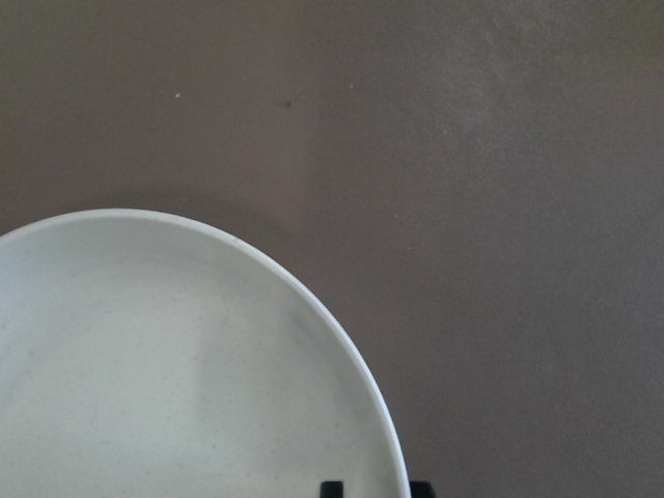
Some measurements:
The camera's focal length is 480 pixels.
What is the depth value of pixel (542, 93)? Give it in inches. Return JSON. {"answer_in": 7.0}
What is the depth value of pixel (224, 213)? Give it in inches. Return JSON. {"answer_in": 7.4}
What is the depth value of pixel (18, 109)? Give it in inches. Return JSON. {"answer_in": 8.2}
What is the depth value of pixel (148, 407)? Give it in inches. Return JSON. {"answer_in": 6.9}
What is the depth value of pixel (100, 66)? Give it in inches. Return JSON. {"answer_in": 8.1}
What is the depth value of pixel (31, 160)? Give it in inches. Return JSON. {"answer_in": 8.0}
